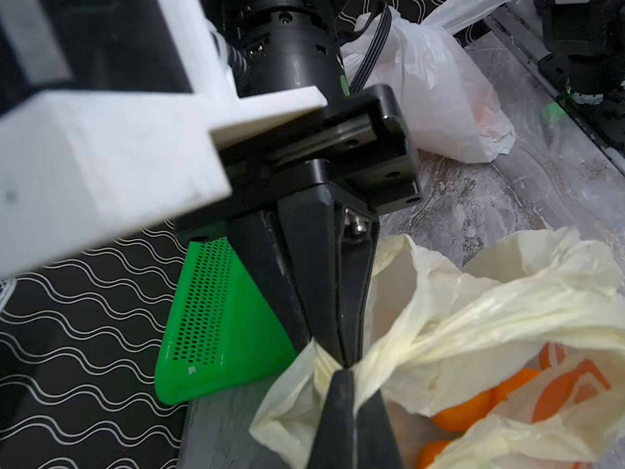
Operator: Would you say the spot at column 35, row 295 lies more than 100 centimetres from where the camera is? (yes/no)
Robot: No
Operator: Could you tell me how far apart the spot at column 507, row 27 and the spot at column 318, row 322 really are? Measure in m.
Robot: Roughly 0.651 metres
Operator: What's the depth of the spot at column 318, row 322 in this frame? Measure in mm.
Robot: Roughly 121 millimetres
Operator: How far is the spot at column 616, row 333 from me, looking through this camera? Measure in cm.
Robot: Roughly 10.1 centimetres
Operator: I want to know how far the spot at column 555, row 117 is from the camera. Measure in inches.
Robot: Roughly 15.2 inches
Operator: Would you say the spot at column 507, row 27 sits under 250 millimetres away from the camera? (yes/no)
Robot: No
